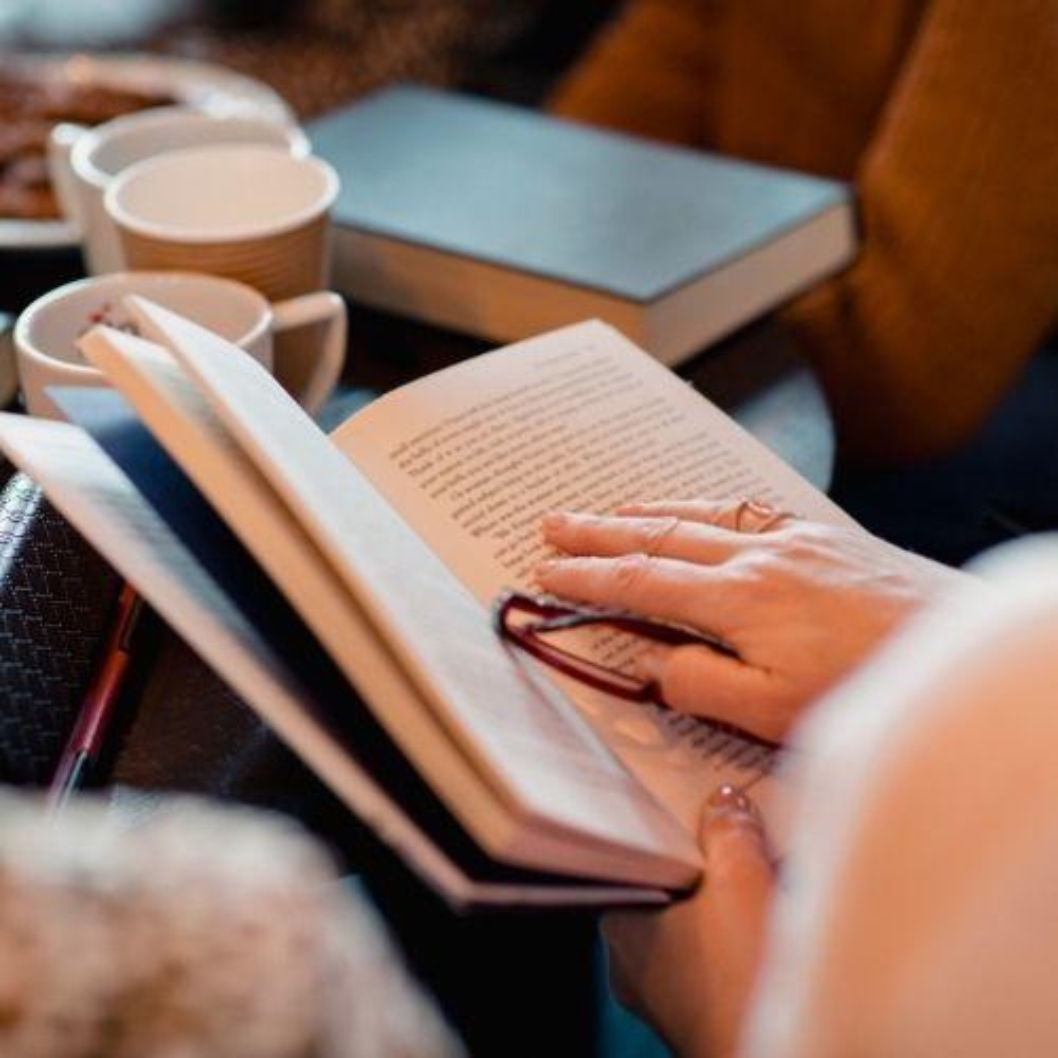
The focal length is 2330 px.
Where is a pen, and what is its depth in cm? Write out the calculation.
Position in the image: (96, 703)
Endpoints: (58, 809), (134, 591)
Span in the image = √((134 - 58)² + (809 - 591)²) = 231 px
Real span ≈ 6.9 cm
Distance = focal length × real span / span in the image = 2330 × 6.9 / 231 = 69.6 cm
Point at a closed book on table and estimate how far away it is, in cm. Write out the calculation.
Position in the image: (563, 225)
Endpoints: (339, 195), (847, 259)
Span in the image = √((847 - 339)² + (259 - 195)²) = 512 px
Real span ≈ 20.2 cm
Distance = focal length × real span / span in the image = 2330 × 20.2 / 512 = 91.9 cm
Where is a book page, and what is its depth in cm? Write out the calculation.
Position in the image: (439, 633)
Endpoints: (142, 299), (650, 883)
Span in the image = √((650 - 142)² + (883 - 299)²) = 774 px
Real span ≈ 21.0 cm
Distance = focal length × real span / span in the image = 2330 × 21.0 / 774 = 63.2 cm
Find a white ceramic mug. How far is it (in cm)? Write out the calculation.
Position in the image: (185, 299)
Endpoints: (15, 333), (341, 324)
Span in the image = √((341 - 15)² + (333 - 324)²) = 326 px
Real span ≈ 11.3 cm
Distance = focal length × real span / span in the image = 2330 × 11.3 / 326 = 80.8 cm
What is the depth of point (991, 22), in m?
0.98
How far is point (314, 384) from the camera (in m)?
0.83
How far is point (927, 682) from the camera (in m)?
0.47
